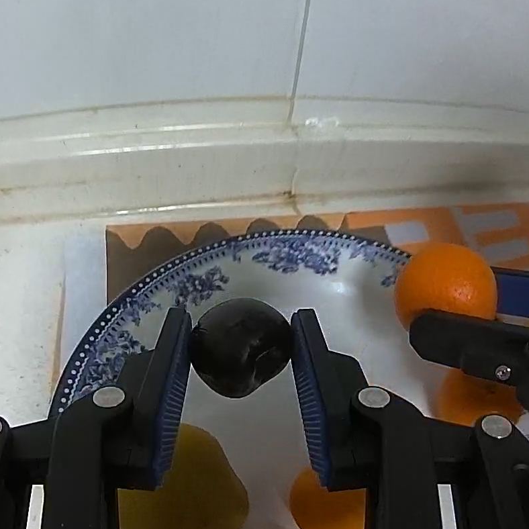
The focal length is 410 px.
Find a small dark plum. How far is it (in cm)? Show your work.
Position in the image: (243, 342)
Edge pixels: (197, 374), (281, 315)
Apparent span = sqrt((281 - 197)^2 + (374 - 315)^2) = 103 px
Actual span ≈ 2.9 cm
Depth = focal length * actual span / apparent span = 410 * 2.9 / 103 = 11.5 cm
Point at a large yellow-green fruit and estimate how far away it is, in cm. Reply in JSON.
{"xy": [198, 509], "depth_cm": 9.6}
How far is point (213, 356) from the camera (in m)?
0.107
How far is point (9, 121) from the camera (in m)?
0.197
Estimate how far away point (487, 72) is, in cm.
22.8
